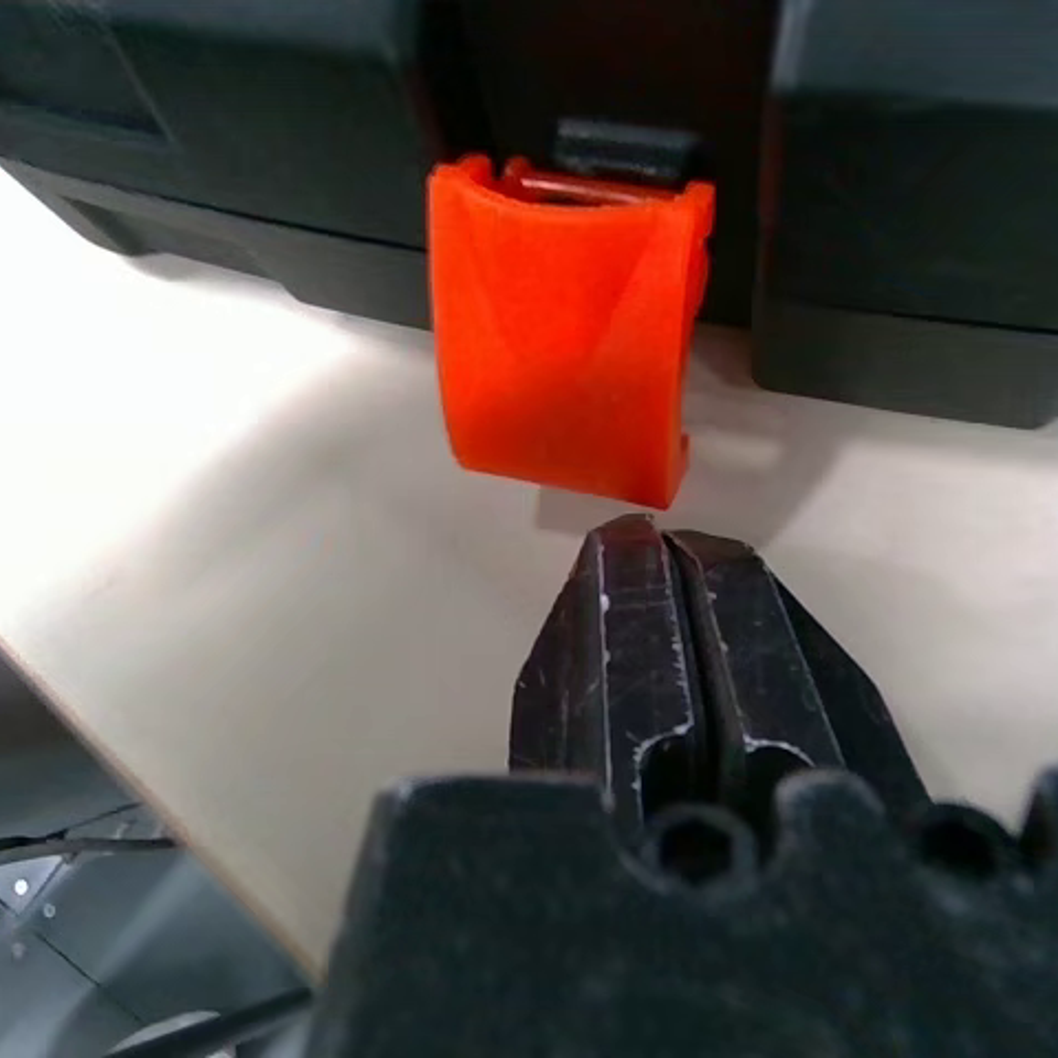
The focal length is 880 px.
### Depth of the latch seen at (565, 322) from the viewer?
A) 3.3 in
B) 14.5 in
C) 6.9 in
A) 3.3 in

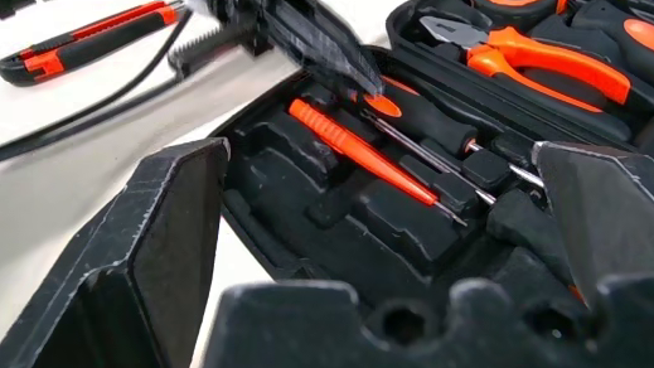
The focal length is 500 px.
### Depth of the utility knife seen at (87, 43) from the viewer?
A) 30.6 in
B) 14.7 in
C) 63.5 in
B) 14.7 in

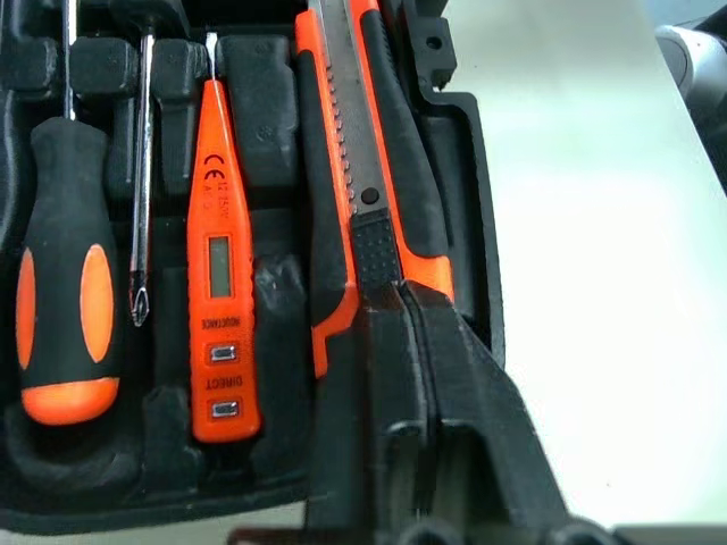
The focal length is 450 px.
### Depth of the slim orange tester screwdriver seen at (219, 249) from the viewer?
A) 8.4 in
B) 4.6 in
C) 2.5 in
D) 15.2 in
B) 4.6 in

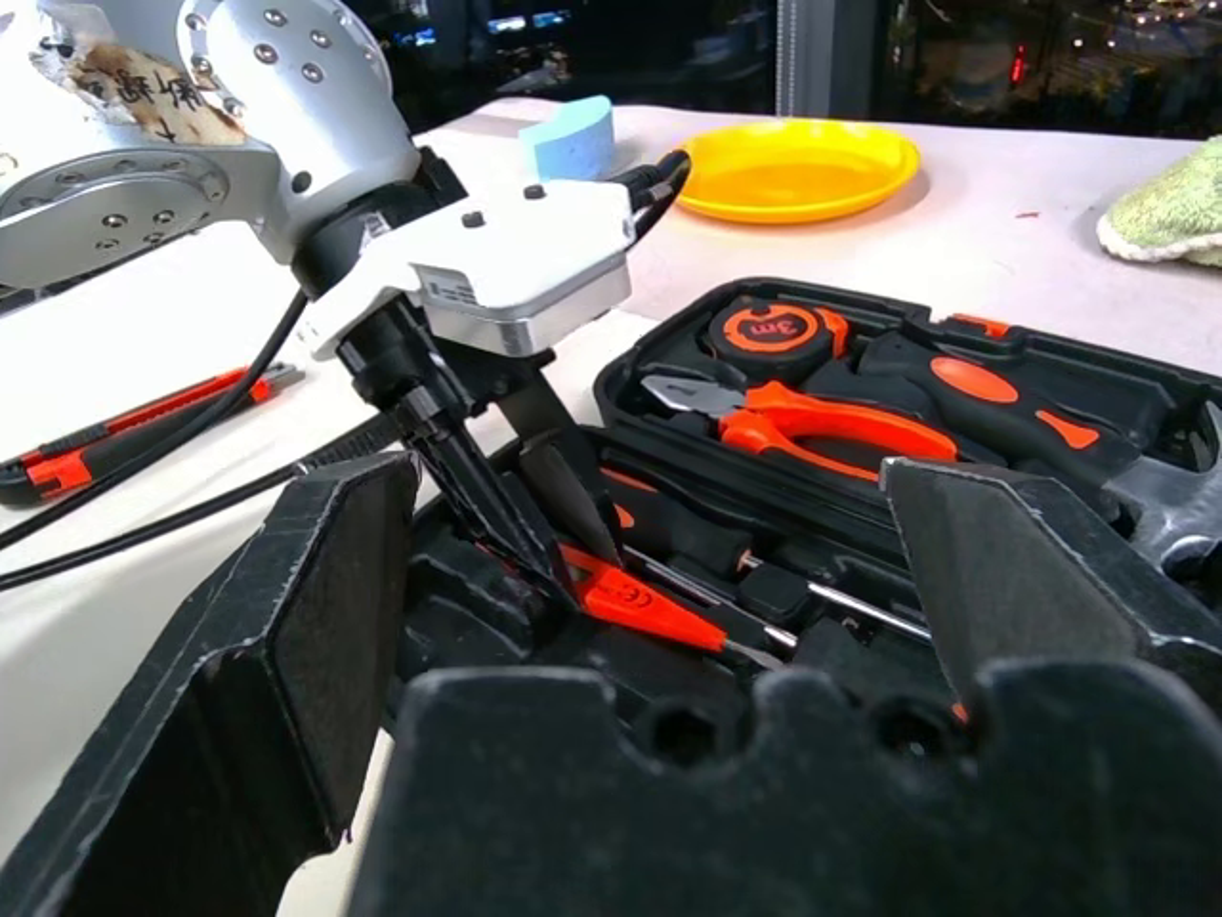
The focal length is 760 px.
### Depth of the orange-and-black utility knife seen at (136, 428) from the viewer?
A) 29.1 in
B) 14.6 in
B) 14.6 in

